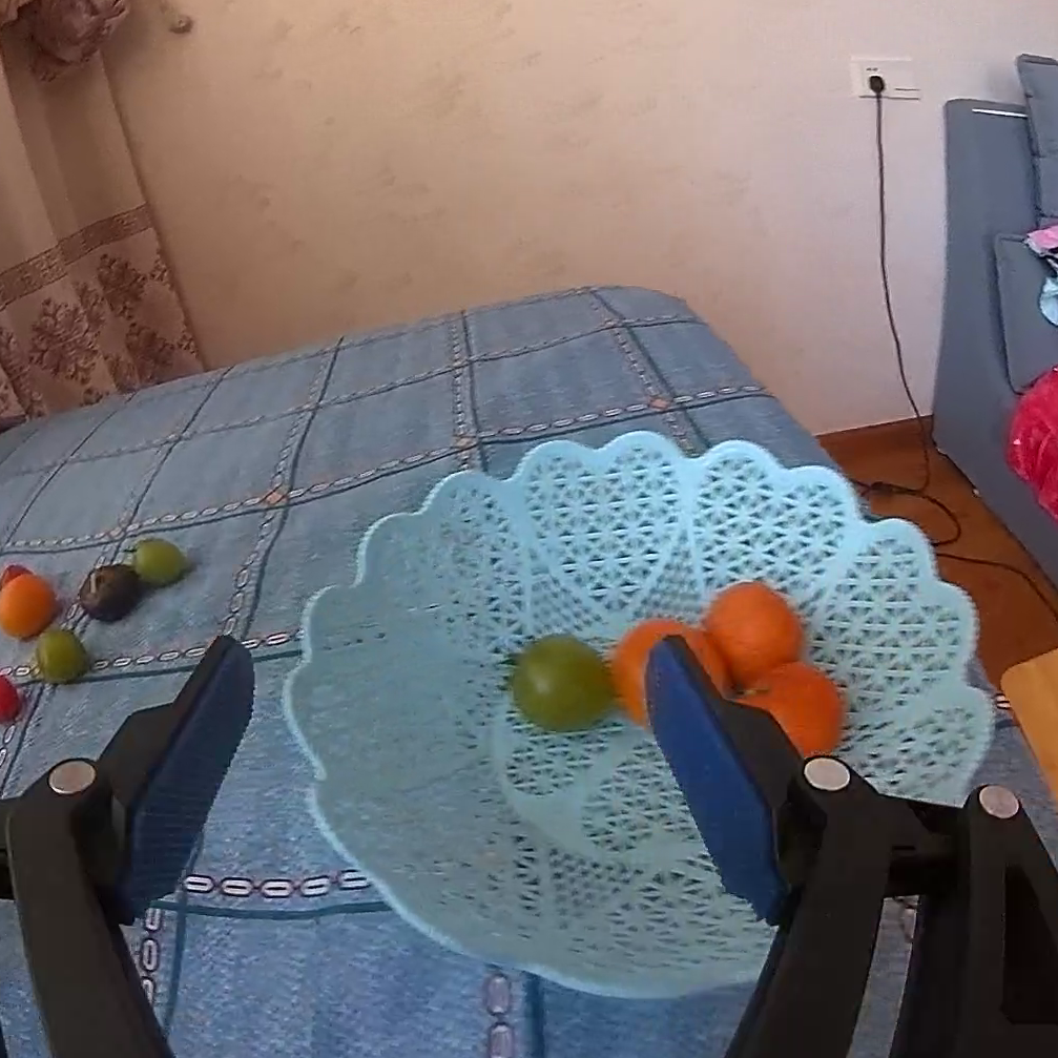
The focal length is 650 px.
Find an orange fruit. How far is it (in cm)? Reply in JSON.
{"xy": [751, 623], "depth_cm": 19.3}
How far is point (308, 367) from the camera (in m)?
0.595
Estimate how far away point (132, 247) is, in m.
1.110
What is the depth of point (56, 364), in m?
0.856
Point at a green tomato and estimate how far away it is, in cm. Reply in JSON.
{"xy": [156, 561], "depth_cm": 34.8}
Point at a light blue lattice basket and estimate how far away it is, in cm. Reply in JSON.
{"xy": [553, 855], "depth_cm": 17.3}
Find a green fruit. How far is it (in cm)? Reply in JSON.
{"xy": [558, 684], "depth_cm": 19.9}
